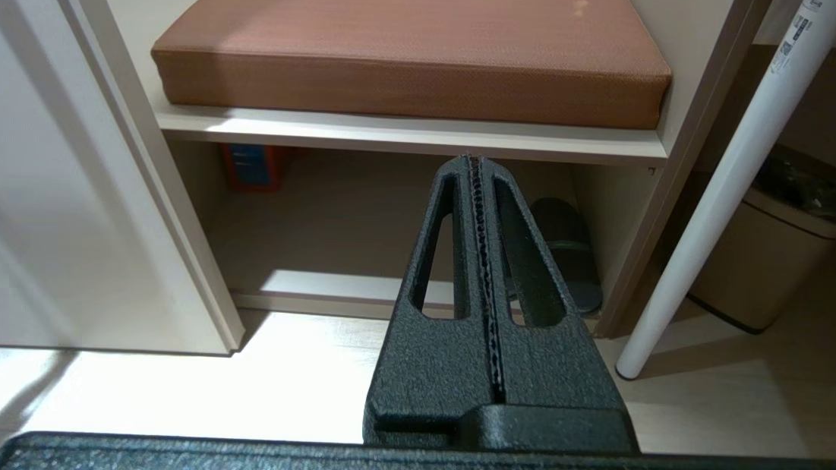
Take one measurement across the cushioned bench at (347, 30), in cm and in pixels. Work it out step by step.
Actual size ≈ 65.8 cm
Opposite edges: (176, 21), (657, 47)
Size in pixels = √((657 − 176)² + (47 − 21)²) = 482 px
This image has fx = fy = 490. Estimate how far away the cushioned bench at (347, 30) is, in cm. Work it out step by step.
Depth = focal length × actual size ÷ size in pixels = 490 × 65.8 ÷ 482 = 66.9 cm
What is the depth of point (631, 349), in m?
0.78
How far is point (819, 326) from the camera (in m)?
0.92
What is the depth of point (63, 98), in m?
0.52
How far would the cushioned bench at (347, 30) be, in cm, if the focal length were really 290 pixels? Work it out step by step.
Depth = focal length × actual size ÷ size in pixels = 290 × 65.8 ÷ 482 = 39.6 cm
